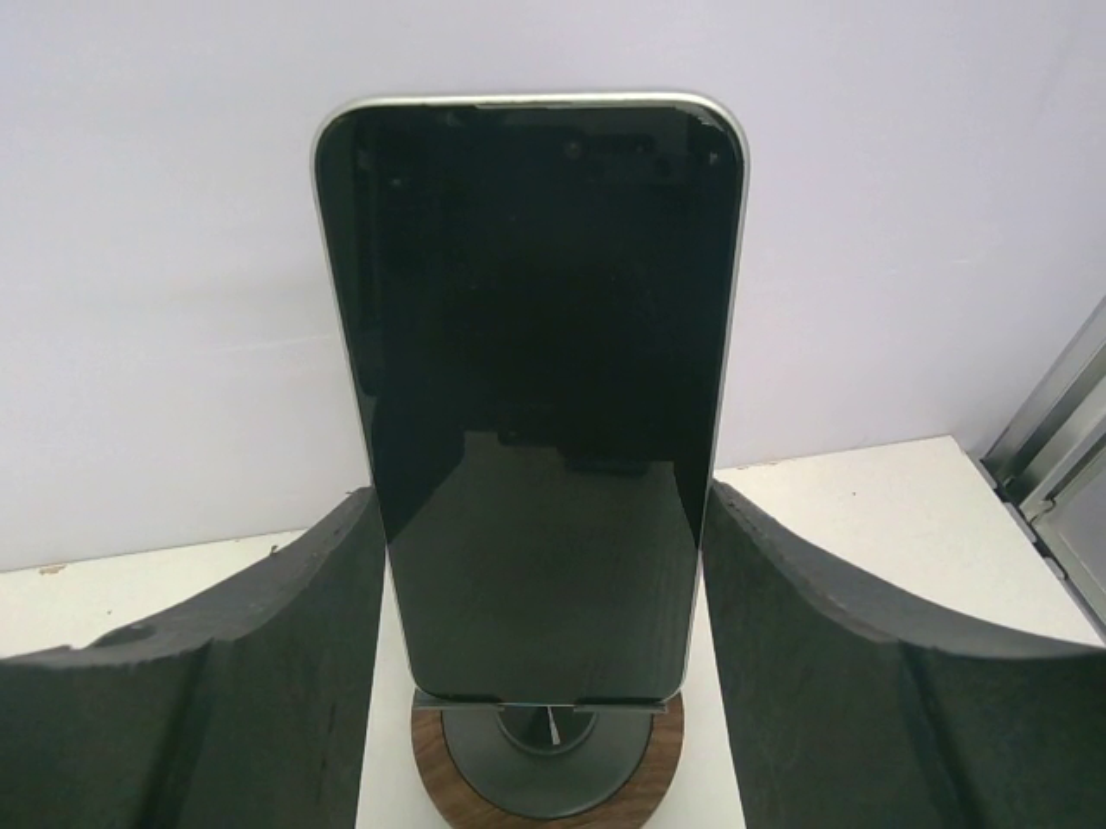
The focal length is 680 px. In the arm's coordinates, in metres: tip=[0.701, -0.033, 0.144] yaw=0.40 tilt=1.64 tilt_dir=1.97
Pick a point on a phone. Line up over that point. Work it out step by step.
Phone: pixel (531, 251)
Going straight down, the gripper lands at: (548, 503)
Gap right in the image ≈ -0.001 m
Gap up in the image ≈ 0.000 m
Image right, in the arm's axes = (cos(yaw), sin(yaw)) = (cos(0.40), sin(0.40)) = (0.921, 0.389)
Image up, in the arm's axes = (-sin(yaw), cos(yaw)) = (-0.389, 0.921)
Move = gap right · image right + gap up · image up = -0.001 · (0.921, 0.389) + 0.000 · (-0.389, 0.921) = (-0.001, 0.000) m
Target = tip + move = (0.701, -0.033) + (-0.001, 0.000) = (0.700, -0.033) m
Distance to move = √((-0.001)² + 0.000²) = 0.001 m
Lined up before moving (within 0.02 m)? 0.001 < 0.02, so yes
